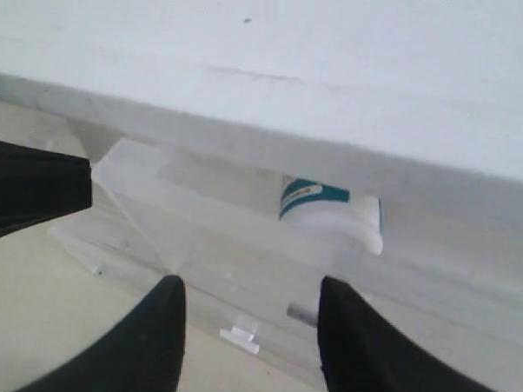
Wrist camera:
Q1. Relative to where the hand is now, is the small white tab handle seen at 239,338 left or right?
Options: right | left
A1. left

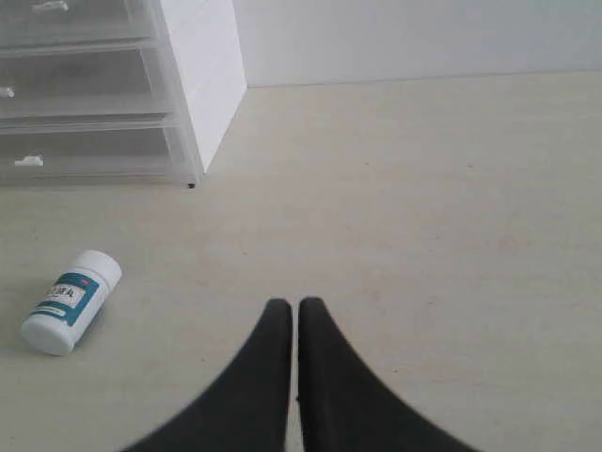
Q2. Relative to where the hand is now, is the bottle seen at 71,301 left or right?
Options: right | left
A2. left

